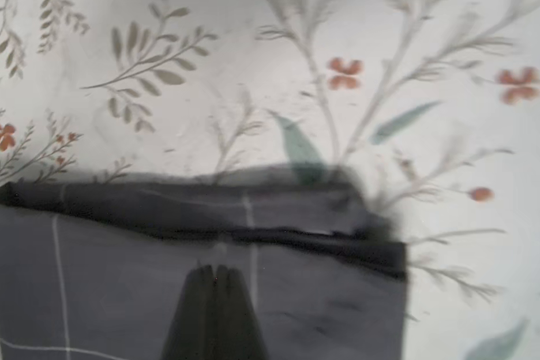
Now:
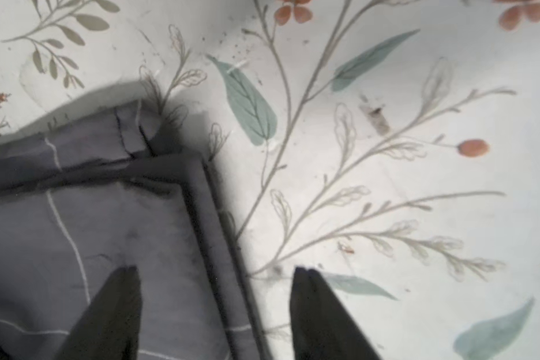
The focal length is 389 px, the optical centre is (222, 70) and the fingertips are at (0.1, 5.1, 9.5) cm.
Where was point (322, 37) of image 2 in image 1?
[366, 101]
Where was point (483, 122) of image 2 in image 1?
[488, 174]
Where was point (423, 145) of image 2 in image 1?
[442, 191]
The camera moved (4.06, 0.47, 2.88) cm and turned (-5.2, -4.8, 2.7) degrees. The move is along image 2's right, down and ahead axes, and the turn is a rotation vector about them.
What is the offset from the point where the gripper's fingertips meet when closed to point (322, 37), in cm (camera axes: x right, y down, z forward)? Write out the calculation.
Match in image 1: (366, 101)
Lens distortion: small
With the camera's turn undone = (366, 101) rotated by (5.2, 4.8, -2.7) degrees = (404, 58)
Shift in x = 404 − 322 = 82 px
Pixels from centre = 404 − 222 = 182 px
Depth = (focal length × move right − pixels from centre × move ahead) ÷ shift = (389 × 4.06 − 182 × 2.88) ÷ 82 = (1579.34 − 524.16) ÷ 82 = 1055.18 ÷ 82 = 12.9 cm
Right of the camera = (x − centre x) × depth ÷ focal length = (322 − 222) × 12.9 ÷ 389 = 3.3 cm
Down from the camera = (y − centre y) × depth ÷ focal length = (37 − 70) × 12.9 ÷ 389 = -1.1 cm
From the fingertips = (right, down, depth) − fingertips = (3.3, -1.1, 12.9) − (0.1, 5.1, 9.5) = (3.2, -6.2, 3.4) cm
Between the fingers? no
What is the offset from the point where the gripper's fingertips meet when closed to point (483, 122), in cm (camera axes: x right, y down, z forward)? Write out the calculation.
Match in image 1: (488, 174)
Lens distortion: small
With the camera's turn undone = (488, 174) rotated by (5.2, 4.8, -2.7) degrees = (537, 128)
Shift in x = 537 − 483 = 54 px
Pixels from centre = 537 − 222 = 315 px
Depth = (focal length × move right − pixels from centre × move ahead) ÷ shift = (389 × 4.06 − 315 × 2.88) ÷ 54 = (1579.34 − 907.2) ÷ 54 = 672.14 ÷ 54 = 12.4 cm
Right of the camera = (x − centre x) × depth ÷ focal length = (483 − 222) × 12.4 ÷ 389 = 8.3 cm
Down from the camera = (y − centre y) × depth ÷ focal length = (122 − 70) × 12.4 ÷ 389 = 1.7 cm
From the fingertips = (right, down, depth) − fingertips = (8.3, 1.7, 12.4) − (0.1, 5.1, 9.5) = (8.2, -3.4, 2.9) cm
Between the fingers? no
